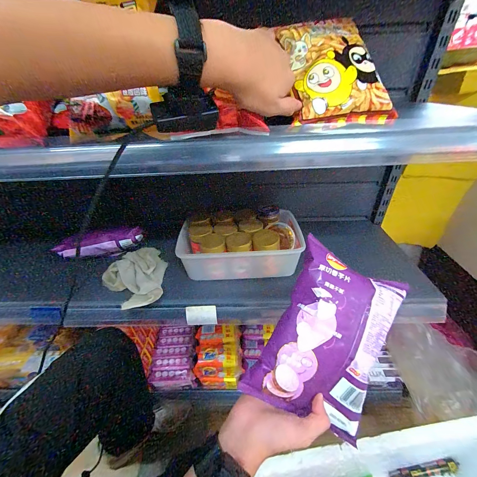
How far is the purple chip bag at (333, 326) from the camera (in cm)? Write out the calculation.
Edges: (362, 274), (296, 415)
Actual size ≈ 20.4 cm
Size in the image = √((362 − 296)² + (415 − 274)²) = 156 px
Focal length ≈ 230 px
Distance = focal length × actual size / size in the image = 230 × 20.4 / 156 = 30.1 cm
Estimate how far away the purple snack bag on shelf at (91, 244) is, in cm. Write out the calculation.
Edges: (51, 251), (143, 236)
Actual size ≈ 25.2 cm
Size in the image = √((143 − 51)² + (251 − 236)²) = 93 px
Distance = focal length × actual size / size in the image = 230 × 25.2 / 93 = 62.3 cm
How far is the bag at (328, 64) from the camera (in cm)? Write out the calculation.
Edges: (274, 28), (396, 117)
Actual size ≈ 21.2 cm
Size in the image = √((396 − 274)² + (117 − 28)²) = 151 px
Distance = focal length × actual size / size in the image = 230 × 21.2 / 151 = 32.3 cm
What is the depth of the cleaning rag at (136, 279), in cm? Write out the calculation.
Edges: (107, 288), (160, 251)
Actual size ≈ 16.9 cm
Size in the image = √((160 − 107)² + (288 − 251)²) = 65 px
Distance = focal length × actual size / size in the image = 230 × 16.9 / 65 = 59.8 cm
